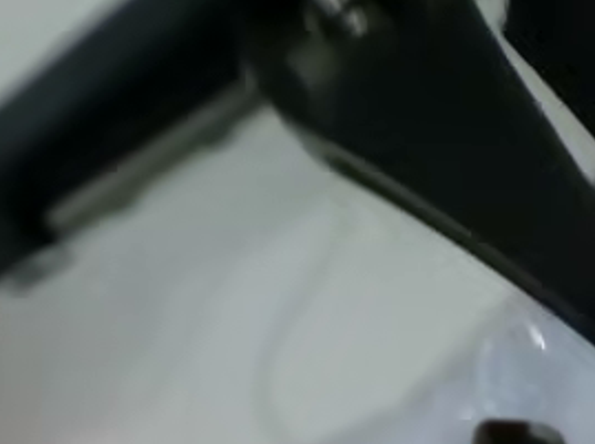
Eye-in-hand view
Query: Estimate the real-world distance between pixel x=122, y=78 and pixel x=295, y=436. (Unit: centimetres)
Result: roughly 18.1cm
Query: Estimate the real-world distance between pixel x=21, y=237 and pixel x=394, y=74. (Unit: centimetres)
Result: roughly 5.3cm
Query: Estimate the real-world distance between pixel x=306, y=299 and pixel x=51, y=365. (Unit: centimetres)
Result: roughly 9.5cm
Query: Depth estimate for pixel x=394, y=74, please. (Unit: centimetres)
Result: roughly 16.4cm
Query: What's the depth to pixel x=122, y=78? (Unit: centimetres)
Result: roughly 16.5cm
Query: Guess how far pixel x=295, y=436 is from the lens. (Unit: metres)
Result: roughly 0.331m
